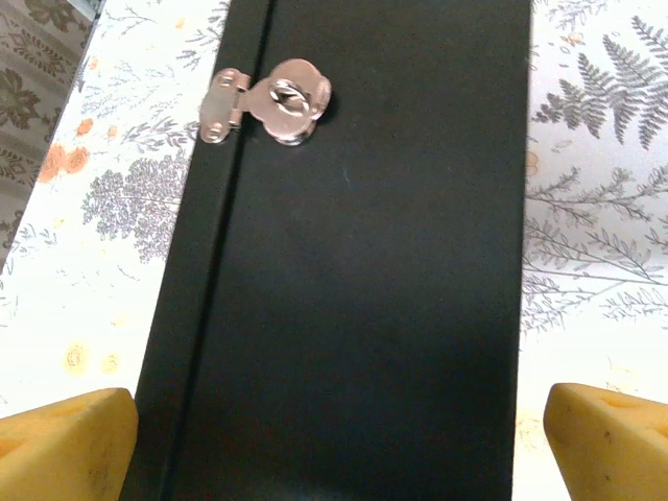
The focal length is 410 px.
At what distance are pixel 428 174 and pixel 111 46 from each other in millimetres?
495

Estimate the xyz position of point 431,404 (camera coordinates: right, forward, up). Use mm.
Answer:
(19, 81, -31)

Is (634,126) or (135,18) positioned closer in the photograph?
(634,126)

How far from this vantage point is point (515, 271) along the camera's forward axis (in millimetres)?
82

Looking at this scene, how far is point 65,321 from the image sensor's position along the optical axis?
36.3 centimetres

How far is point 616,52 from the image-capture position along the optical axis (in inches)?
10.01

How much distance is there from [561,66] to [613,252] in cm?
12.8

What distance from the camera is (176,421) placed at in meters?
0.094

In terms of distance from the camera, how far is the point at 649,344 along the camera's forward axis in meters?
0.210

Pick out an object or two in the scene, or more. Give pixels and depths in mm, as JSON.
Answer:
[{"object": "small silver clasp", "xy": [269, 104], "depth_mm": 106}]

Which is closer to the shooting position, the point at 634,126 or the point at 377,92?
the point at 377,92

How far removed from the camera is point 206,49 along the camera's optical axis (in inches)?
15.40

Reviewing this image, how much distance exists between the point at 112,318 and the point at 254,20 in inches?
12.18

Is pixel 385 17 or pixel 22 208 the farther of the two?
pixel 22 208

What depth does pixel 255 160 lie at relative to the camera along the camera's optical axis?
0.350 ft

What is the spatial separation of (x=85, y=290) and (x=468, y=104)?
14.98 inches

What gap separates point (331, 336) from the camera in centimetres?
9.0

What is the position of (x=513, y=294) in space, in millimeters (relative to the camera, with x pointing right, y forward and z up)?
(35, 81, -9)
